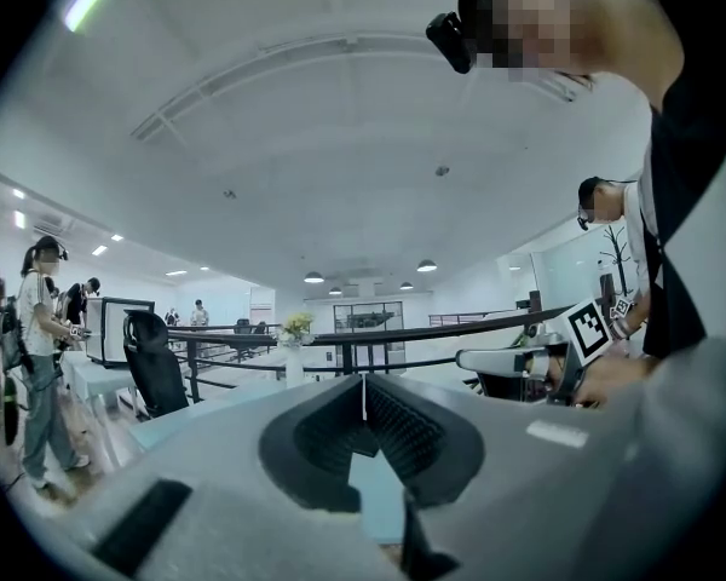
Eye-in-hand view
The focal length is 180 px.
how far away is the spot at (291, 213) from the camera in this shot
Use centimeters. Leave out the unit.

366.8

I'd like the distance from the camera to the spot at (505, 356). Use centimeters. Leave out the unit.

16.1

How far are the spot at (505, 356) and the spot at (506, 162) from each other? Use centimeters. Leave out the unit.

390.3

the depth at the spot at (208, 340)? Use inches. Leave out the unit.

47.2

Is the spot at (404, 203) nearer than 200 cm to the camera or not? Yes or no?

No.

